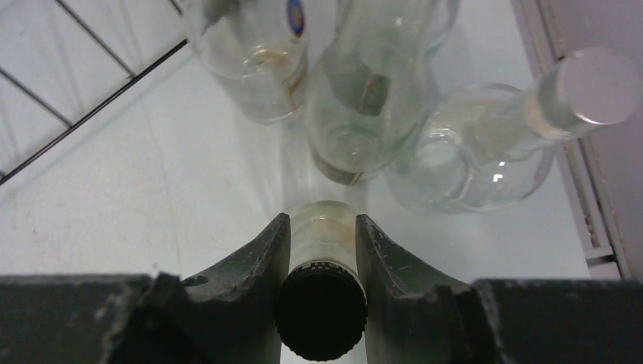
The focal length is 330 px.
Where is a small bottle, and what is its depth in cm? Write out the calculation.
Pixel: (320, 306)
Endpoints: (285, 280), (359, 280)
Size in pixels = 359 - 285 = 74 px
True size ≈ 2.2 cm
Distance from the camera = focal length * true size / size in pixels = 330 * 2.2 / 74 = 9.8 cm
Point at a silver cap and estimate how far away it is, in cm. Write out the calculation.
Pixel: (590, 91)
Endpoints: (576, 52), (602, 125)
Size in pixels = sqrt((602 - 576)^2 + (125 - 52)^2) = 77 px
True size ≈ 3.1 cm
Distance from the camera = focal length * true size / size in pixels = 330 * 3.1 / 77 = 13.3 cm
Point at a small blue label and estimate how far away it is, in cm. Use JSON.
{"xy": [300, 26], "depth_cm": 23.5}
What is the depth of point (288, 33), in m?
0.230
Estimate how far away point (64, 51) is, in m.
0.380
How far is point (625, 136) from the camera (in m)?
0.369
